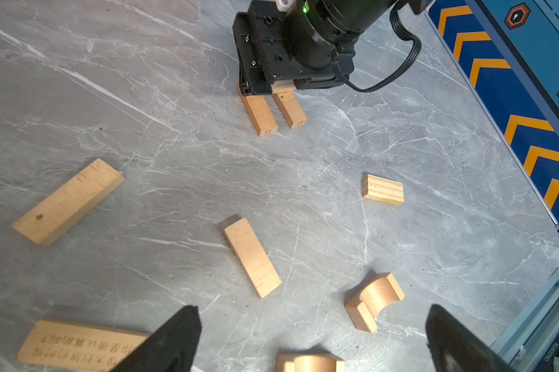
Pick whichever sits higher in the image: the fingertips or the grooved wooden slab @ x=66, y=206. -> The grooved wooden slab @ x=66, y=206
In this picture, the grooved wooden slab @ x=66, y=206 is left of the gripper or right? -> Left
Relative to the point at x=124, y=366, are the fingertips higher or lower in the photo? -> Higher
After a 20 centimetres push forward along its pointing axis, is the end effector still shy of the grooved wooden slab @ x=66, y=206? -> No
